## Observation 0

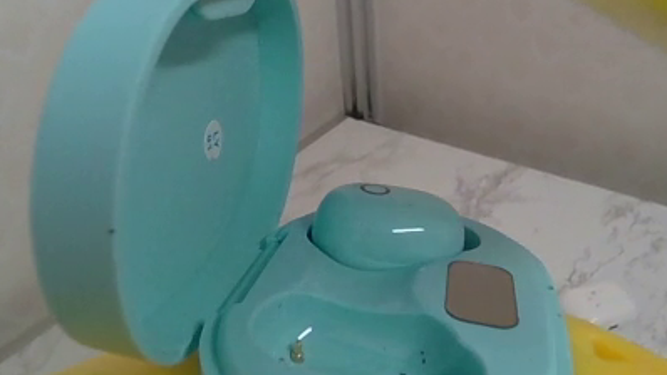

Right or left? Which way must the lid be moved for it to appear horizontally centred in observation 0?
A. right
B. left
A.

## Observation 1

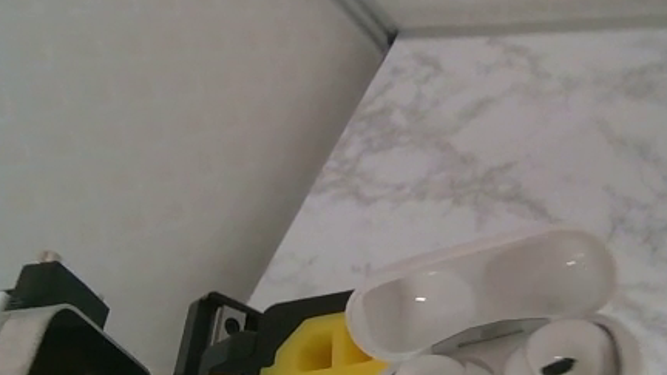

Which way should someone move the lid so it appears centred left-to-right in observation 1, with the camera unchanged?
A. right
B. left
B.

